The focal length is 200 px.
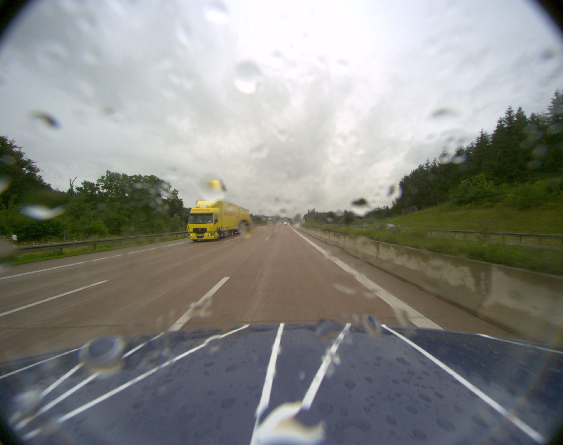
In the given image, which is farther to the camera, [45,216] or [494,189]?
[494,189]

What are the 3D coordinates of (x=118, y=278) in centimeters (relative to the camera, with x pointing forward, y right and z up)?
(653, -541, -178)

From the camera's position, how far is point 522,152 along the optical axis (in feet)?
115

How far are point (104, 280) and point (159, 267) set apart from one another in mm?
1787

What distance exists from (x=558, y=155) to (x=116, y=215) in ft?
243

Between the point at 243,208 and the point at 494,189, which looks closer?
the point at 243,208

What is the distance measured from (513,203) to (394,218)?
28.5 m

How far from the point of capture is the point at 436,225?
35.5 meters

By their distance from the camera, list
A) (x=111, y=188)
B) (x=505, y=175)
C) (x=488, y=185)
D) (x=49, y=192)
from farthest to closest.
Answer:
1. (x=111, y=188)
2. (x=505, y=175)
3. (x=488, y=185)
4. (x=49, y=192)

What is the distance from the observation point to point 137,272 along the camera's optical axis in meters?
7.32

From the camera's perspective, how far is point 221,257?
9.85 m

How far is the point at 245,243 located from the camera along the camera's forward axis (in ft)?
53.5

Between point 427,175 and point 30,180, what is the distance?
271 ft

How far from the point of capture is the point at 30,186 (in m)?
28.6

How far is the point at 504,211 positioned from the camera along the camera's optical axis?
2831 centimetres

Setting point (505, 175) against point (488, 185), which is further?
point (505, 175)

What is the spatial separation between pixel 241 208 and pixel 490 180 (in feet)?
158

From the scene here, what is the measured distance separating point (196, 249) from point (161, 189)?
51588 mm

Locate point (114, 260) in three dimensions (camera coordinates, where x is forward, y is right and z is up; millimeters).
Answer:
(9998, -8489, -1806)

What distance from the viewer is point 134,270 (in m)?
7.61

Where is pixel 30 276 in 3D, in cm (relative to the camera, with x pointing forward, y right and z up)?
(716, -912, -188)

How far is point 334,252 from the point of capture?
1044 cm

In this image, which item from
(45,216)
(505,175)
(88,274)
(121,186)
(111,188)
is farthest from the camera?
(111,188)
